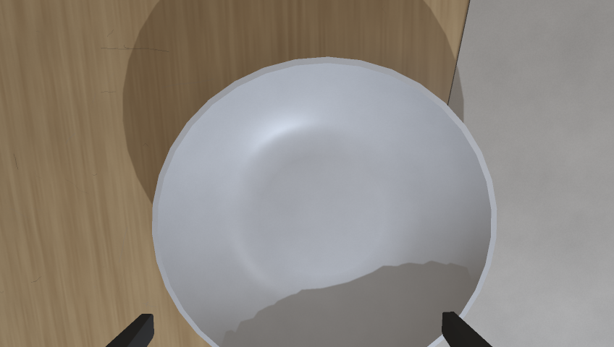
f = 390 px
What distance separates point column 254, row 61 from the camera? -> 23.1 cm, roughly.
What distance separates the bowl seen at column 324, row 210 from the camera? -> 24.3 cm, roughly.
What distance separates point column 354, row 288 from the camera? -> 25.2 cm, roughly.
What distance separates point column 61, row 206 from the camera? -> 24.9 cm, roughly.
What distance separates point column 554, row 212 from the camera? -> 24.7 cm, roughly.
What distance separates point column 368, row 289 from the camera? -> 25.0 cm, roughly.
